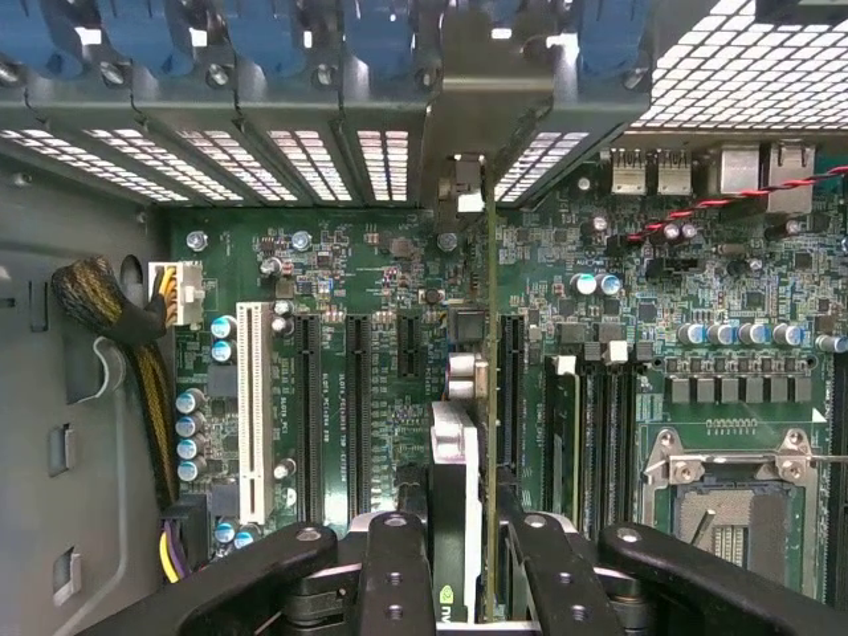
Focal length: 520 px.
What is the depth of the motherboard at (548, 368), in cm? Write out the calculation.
Physical size ~ 27.7 cm
Opposite edges: (176, 343), (834, 388)
Size in pixels = sqrt((834 - 176)**2 + (388 - 343)**2) = 660 px
Depth = focal length * physical size / size in pixels = 520 * 27.7 / 660 = 21.8 cm
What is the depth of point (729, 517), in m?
0.22
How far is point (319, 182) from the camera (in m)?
0.17
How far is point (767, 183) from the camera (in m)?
0.19
